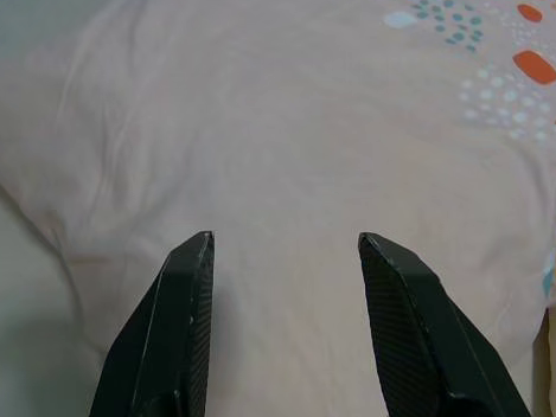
(1) What depth does the camera see the spot at pixel (121,31) at, in centimeters? Number only.
Solution: 29.0
(2) Depth check: is the spot at pixel (135,239) in front of the spot at pixel (453,152) from the camera's point of view?
Solution: Yes.
(3) Is the camera closer to the spot at pixel (173,399) than to the spot at pixel (208,57)?
Solution: Yes.
(4) Depth estimate for the spot at pixel (32,166), please. [centimeters] Number only.
Solution: 27.1
(5) distance camera the spot at pixel (206,146)
[centimeters] Number only.
Solution: 25.3
(6) How far off is the spot at pixel (173,399) from the spot at pixel (135,239), in centimeters? Number only.
Solution: 17.5
